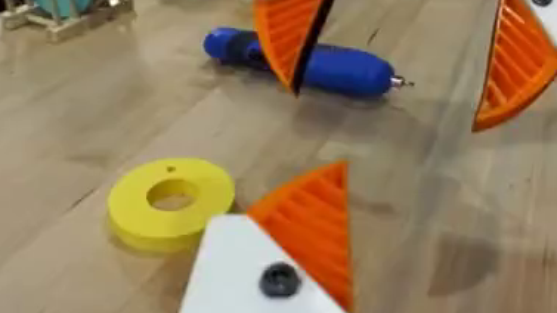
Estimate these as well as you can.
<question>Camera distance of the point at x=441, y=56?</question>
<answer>It's about 634 millimeters away.</answer>
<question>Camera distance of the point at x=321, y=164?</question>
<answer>It's about 462 millimeters away.</answer>
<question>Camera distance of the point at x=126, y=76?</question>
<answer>It's about 583 millimeters away.</answer>
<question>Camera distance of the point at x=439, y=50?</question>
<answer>It's about 650 millimeters away.</answer>
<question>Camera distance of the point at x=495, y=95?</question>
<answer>It's about 252 millimeters away.</answer>
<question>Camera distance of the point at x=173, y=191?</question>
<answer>It's about 426 millimeters away.</answer>
